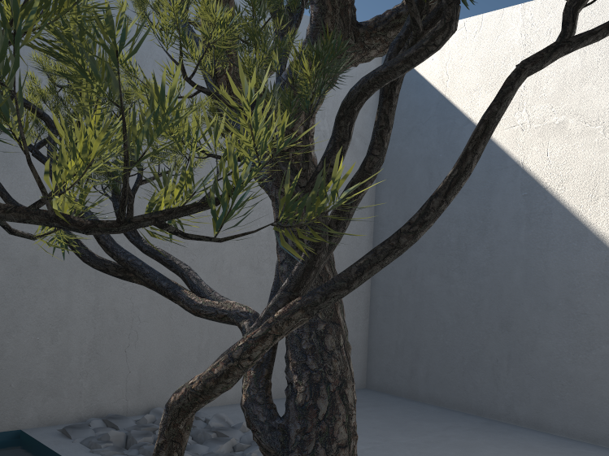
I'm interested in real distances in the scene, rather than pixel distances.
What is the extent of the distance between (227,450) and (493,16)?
3.35 meters

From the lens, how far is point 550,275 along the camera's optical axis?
4511 millimetres

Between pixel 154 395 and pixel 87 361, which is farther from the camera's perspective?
pixel 154 395

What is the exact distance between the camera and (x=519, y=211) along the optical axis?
4714mm

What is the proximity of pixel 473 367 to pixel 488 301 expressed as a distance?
47 centimetres

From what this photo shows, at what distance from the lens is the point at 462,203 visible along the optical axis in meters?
5.06

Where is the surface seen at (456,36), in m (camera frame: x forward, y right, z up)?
(5.19, 1.08, 1.36)

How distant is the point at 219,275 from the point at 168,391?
2.69 feet

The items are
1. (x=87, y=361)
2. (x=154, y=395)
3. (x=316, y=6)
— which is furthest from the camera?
(x=154, y=395)

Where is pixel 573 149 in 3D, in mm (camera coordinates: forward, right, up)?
(4453, 1650, 477)

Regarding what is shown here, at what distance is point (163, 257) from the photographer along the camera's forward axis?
68.2 inches

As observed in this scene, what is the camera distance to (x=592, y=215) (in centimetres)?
433

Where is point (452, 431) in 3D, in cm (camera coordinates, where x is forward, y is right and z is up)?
(438, 91, -125)

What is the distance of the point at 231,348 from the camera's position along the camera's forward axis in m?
1.00

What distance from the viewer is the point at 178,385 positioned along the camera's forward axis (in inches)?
179

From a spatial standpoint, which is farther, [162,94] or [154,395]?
[154,395]

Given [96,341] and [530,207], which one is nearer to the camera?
[96,341]

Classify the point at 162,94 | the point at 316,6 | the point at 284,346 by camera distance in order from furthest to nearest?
the point at 284,346 → the point at 316,6 → the point at 162,94

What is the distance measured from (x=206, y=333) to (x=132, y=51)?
14.7 feet

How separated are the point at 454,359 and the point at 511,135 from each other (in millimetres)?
1583

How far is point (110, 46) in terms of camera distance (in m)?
0.31

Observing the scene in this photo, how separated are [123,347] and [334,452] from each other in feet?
10.5

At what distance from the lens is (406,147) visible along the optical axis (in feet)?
18.0
